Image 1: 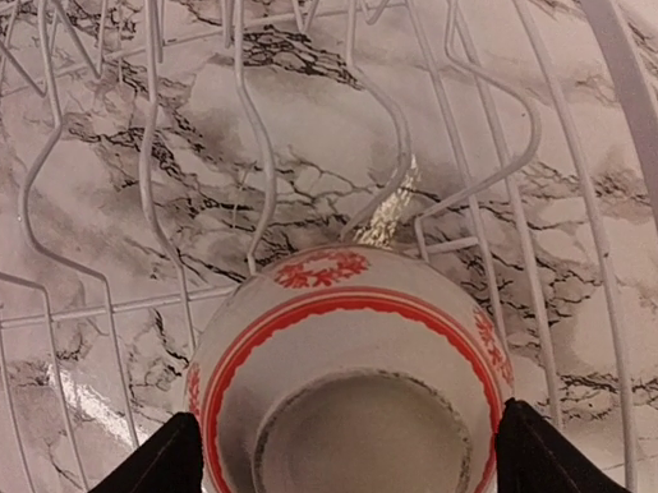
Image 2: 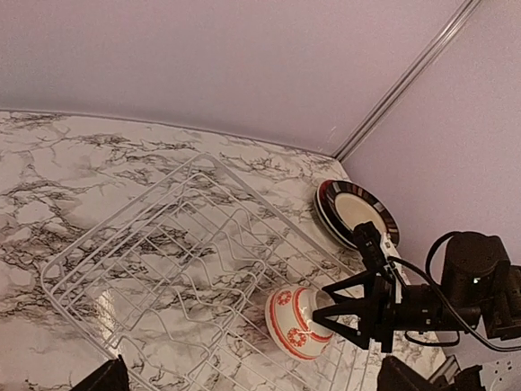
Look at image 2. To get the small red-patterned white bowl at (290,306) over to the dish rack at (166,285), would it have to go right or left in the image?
left

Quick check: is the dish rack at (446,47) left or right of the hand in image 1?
right

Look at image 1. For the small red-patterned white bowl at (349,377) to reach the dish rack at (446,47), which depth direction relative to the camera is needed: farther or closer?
farther

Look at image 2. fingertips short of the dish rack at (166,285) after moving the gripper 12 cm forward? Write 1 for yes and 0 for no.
1

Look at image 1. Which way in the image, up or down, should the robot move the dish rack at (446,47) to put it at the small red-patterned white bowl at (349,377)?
down

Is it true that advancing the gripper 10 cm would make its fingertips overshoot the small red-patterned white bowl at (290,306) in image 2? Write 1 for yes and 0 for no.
0

